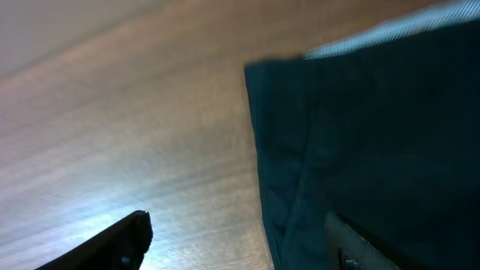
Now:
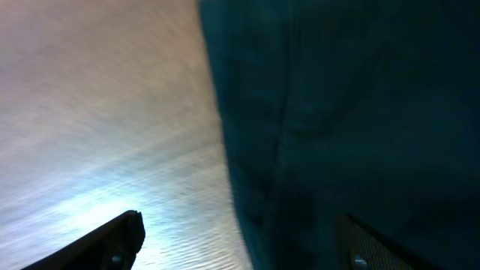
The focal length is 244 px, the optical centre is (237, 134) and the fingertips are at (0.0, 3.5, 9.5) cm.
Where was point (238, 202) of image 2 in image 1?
[265, 216]
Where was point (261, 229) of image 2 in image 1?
[284, 237]
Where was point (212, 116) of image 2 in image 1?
[250, 151]
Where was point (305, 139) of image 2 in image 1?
[320, 174]
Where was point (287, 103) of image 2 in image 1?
[307, 147]
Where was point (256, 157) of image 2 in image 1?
[282, 183]
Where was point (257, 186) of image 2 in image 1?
[283, 205]
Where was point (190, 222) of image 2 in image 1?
[227, 229]
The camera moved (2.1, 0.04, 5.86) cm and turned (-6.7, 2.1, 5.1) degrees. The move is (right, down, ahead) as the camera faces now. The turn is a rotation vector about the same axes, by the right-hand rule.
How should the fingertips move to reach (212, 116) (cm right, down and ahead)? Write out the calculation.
Match in image 1: (250, 151)
Lens distortion: small
Corrected for the turn = (250, 151) rotated by (6.7, -2.1, -5.1) degrees = (241, 122)
Shift in x = 241 - 212 = 29 px
Pixels from centre = 241 - 237 = 4 px
Depth = (focal length * move right - pixels from centre * move ahead) / shift = (244 * 2.1 - 4 * 5.86) / 29 = (512.4 - 23.44) / 29 = 488.96 / 29 = 16.9 cm
Right of the camera = (x - centre x) * depth / focal length = (212 - 237) * 16.9 / 244 = -1.7 cm
Down from the camera = (y - centre y) * depth / focal length = (116 - 134) * 16.9 / 244 = -1.2 cm
Offset = (right, down, depth) - fingertips = (-1.7, -1.2, 16.9) - (0.0, 3.5, 9.5) = (-1.7, -4.7, 7.4) cm
If I closed now, would that point be between the fingertips? no
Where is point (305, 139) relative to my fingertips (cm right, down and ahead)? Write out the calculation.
Match in image 1: (320, 174)
Lens distortion: small
Corrected for the turn = (320, 174) rotated by (6.7, -2.1, -5.1) degrees = (311, 138)
Shift in x = 311 - 305 = 6 px, too small to triangulate
Depth ~ 14.8 cm
Right of the camera = (x - centre x) * depth / focal length = (305 - 237) * 14.8 / 244 = 4.1 cm
Down from the camera = (y - centre y) * depth / focal length = (139 - 134) * 14.8 / 244 = 0.3 cm
Offset = (right, down, depth) - fingertips = (4.1, 0.3, 14.8) - (0.0, 3.5, 9.5) = (4.1, -3.2, 5.3) cm
If I closed now, would that point be between the fingertips? no
